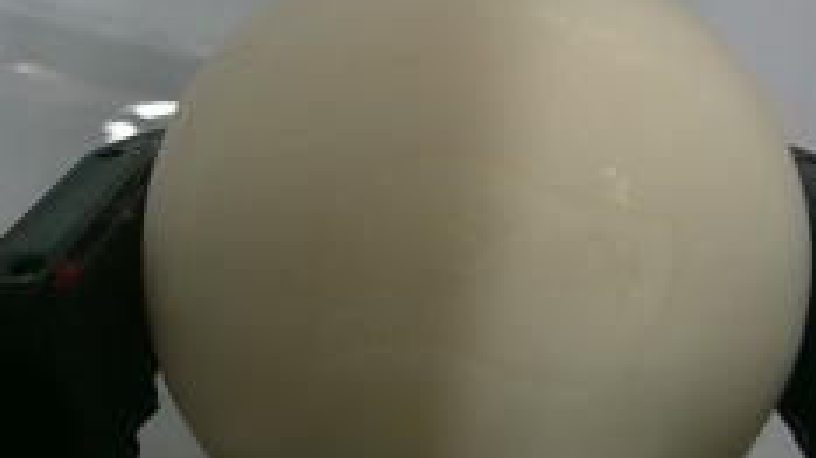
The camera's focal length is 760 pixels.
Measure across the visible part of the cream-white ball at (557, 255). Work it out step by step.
Physical size ≈ 6.5 cm
Opposite edges: (145, 255), (807, 255)
Size in pixels = 807 − 145 = 662 px
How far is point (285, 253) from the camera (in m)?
0.068
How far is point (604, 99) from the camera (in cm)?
6.6
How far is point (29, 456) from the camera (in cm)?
7.1
